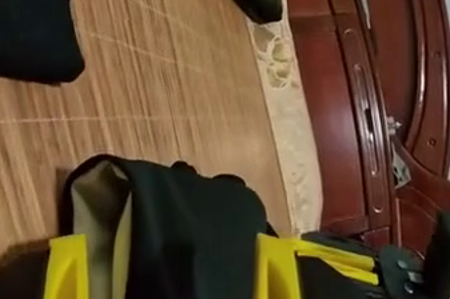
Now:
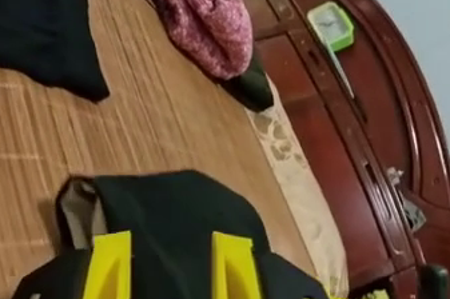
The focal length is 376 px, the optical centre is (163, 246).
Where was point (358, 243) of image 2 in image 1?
[338, 193]
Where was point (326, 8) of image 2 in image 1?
out of view
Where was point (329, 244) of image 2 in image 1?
[309, 191]
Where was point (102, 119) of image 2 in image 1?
[66, 117]
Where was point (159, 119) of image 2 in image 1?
[155, 74]
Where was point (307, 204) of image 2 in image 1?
[295, 143]
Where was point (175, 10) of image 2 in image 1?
out of view
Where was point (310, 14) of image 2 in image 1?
out of view
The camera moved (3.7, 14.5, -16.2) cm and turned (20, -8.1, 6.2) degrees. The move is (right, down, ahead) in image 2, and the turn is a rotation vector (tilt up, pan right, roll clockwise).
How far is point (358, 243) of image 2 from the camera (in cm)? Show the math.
Same point in image 1: (338, 193)
Lens distortion: too large to triangulate
Depth by eye ≈ 118.0 cm
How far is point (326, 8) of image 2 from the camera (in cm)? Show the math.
Same point in image 1: out of view, so can't triangulate
Depth by eye ≈ 130.0 cm
